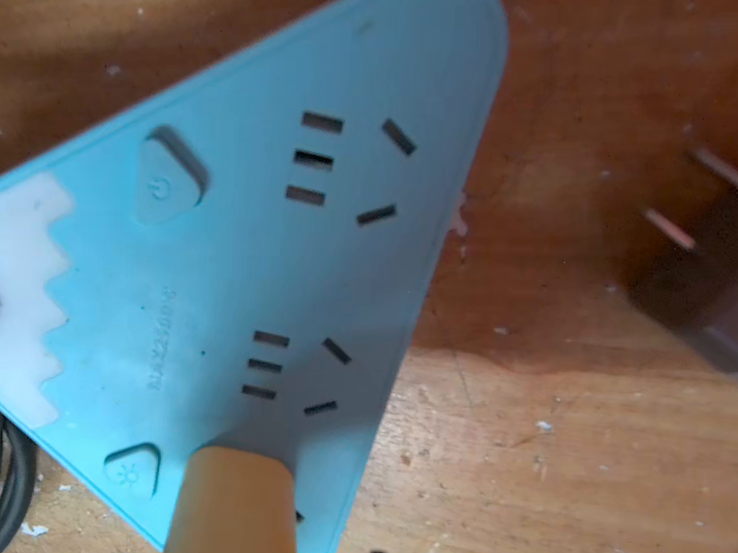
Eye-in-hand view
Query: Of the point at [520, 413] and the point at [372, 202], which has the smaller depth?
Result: the point at [372, 202]
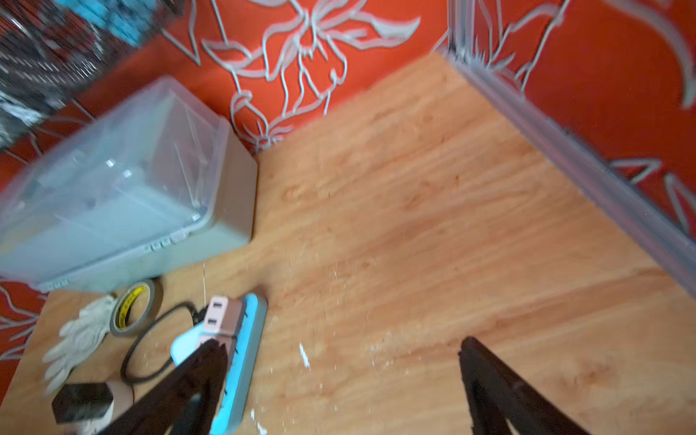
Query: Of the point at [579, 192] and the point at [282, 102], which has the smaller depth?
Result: the point at [579, 192]
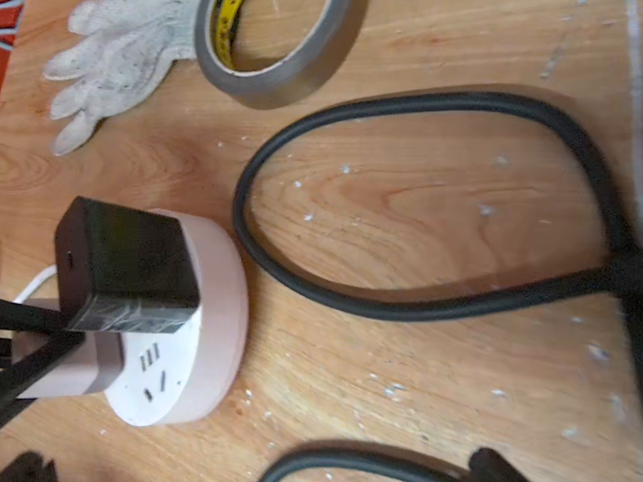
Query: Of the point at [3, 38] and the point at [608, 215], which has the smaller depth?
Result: the point at [608, 215]
